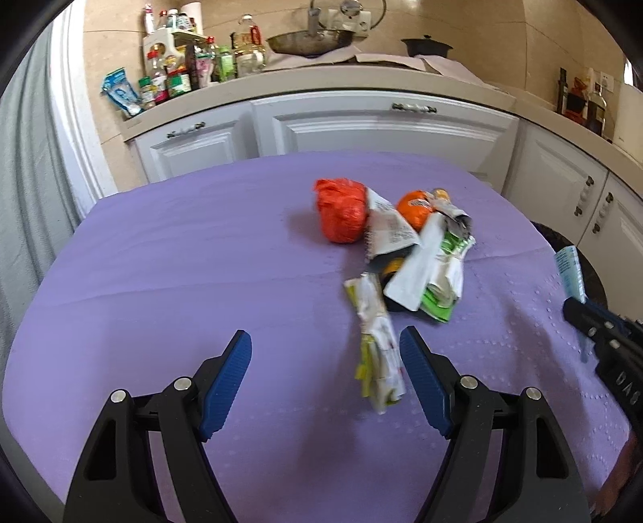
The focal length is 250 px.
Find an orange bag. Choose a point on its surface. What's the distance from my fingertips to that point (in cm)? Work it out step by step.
Where the fingertips would meet: at (324, 334), depth ~ 13.1 cm
Orange bag: at (342, 209), depth ~ 19.5 cm
Forward = object depth - fingertip depth = 19.5 - 13.1 = 6.4 cm
Right of the fingertips ~ 1.5 cm
Down from the fingertips ~ -8.4 cm
Distance = sqrt(forward**2 + right**2 + down**2) = sqrt(6.4**2 + 1.5**2 + (-8.4)**2) = 10.7 cm
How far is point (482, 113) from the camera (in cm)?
47.1
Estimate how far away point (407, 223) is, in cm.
17.1
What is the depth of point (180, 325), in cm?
16.1
